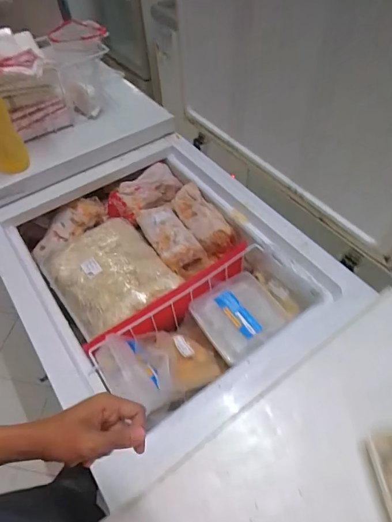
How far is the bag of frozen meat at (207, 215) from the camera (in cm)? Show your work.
Edges: (180, 189), (227, 250)
True span ≈ 23.3 cm
Apparent span = sqrt((227 - 180)^2 + (250 - 189)^2) = 77 px
Focal length ≈ 350 px
Depth = focal length * true span / apparent span = 350 * 23.3 / 77 = 105.9 cm
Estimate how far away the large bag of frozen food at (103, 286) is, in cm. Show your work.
Edges: (62, 301), (150, 246)
True span ≈ 28.7 cm
Apparent span = sqrt((150 - 62)^2 + (301 - 246)^2) = 104 px
Depth = focal length * true span / apparent span = 350 * 28.7 / 104 = 96.6 cm
